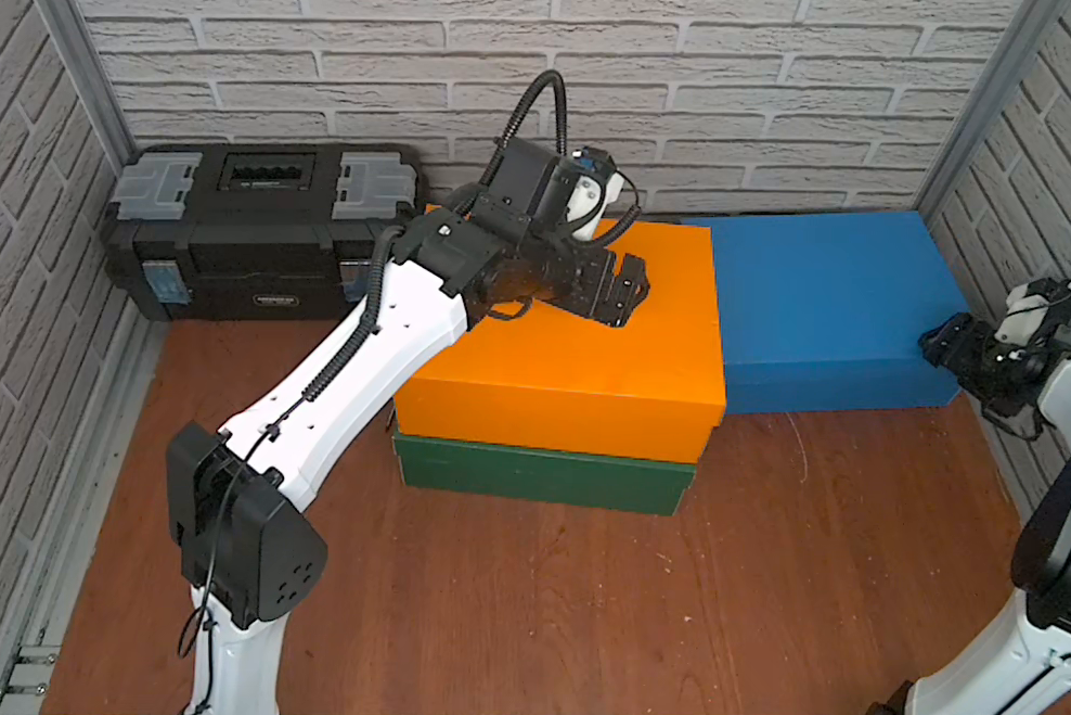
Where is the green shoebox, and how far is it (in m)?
(438, 463), 0.896 m
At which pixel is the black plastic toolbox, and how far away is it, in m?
(189, 231), 0.990 m
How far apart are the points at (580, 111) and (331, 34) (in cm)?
35.3
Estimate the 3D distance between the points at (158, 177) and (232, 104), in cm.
14.6
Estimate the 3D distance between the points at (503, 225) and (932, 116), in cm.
81.4
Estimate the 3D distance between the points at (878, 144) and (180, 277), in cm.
99.8
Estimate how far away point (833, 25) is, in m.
1.00
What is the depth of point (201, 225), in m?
0.99
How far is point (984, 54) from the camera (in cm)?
103.1
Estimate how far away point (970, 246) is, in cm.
112.3
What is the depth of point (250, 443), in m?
0.49
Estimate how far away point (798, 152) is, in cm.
115.8
